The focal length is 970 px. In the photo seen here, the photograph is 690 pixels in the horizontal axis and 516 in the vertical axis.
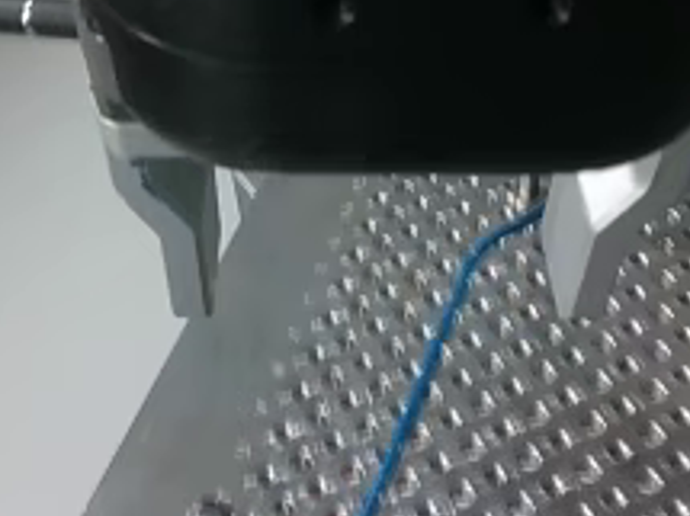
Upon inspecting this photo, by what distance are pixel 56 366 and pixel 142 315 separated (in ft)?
0.459

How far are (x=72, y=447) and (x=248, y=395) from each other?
93.0cm

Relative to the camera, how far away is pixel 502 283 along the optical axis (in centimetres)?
42.5

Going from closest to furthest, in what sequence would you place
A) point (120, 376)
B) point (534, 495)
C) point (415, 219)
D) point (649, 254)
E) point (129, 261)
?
1. point (534, 495)
2. point (649, 254)
3. point (415, 219)
4. point (120, 376)
5. point (129, 261)

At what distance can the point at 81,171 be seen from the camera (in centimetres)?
165.2

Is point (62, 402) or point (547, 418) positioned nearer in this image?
point (547, 418)

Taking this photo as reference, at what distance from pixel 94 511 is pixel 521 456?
0.525 ft

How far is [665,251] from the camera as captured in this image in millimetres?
432

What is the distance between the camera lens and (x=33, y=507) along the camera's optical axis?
46.93 inches

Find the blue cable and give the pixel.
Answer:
[425, 370]

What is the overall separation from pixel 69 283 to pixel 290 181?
1055mm

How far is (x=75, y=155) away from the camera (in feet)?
5.519

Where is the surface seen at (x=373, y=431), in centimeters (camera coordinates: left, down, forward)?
(-1.1, 6.7, 38.0)

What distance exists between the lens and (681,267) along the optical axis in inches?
16.55

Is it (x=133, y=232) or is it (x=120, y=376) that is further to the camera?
(x=133, y=232)

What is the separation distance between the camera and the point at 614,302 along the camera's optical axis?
0.411 metres

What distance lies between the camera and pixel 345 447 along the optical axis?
37.5 centimetres

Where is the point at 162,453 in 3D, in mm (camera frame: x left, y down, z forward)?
(72, 77, 381)
